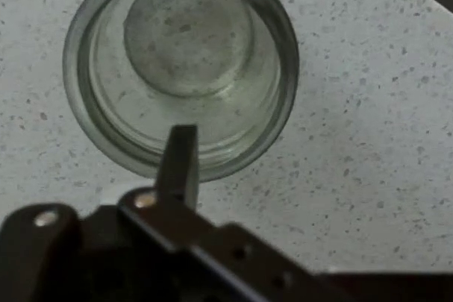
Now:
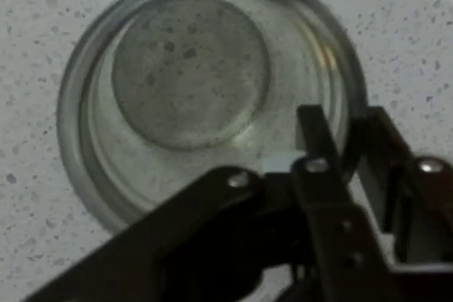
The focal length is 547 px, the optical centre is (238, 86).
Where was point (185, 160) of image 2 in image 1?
[178, 114]
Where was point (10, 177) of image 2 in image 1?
[43, 114]
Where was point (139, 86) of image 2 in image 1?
[143, 52]
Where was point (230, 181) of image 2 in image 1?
on the gripper
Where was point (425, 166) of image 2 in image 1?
on the gripper
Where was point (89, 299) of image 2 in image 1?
on the gripper
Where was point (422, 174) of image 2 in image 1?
on the gripper
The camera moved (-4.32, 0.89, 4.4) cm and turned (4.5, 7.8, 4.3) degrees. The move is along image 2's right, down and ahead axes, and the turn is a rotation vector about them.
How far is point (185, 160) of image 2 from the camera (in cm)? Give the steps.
Match in image 1: (178, 114)
Lens distortion: small
With the camera's turn undone = (178, 114) rotated by (-4.5, -7.8, -4.3) degrees = (104, 166)
Parallax in x = 104 - 185 = -81 px
Pixels from centre = 104 - 238 = -134 px
Depth = (focal length × move right - pixels from centre × move ahead) / parallax = (547 × (-4.32) - (-134) × 4.4) / (-81) = (-2363.04 - (-589.6)) / (-81) = -1773.44 / (-81) = 21.9 cm
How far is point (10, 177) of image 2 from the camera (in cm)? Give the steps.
Match in image 1: (43, 114)
Lens distortion: small
With the camera's turn undone = (43, 114) rotated by (-4.5, -7.8, -4.3) degrees = (-43, 179)
Parallax in x = -43 - 10 = -53 px
Pixels from centre = -43 - 238 = -281 px
Depth = (focal length × move right - pixels from centre × move ahead) / parallax = (547 × (-4.32) - (-281) × 4.4) / (-53) = (-2363.04 - (-1236.4)) / (-53) = -1126.64 / (-53) = 21.3 cm
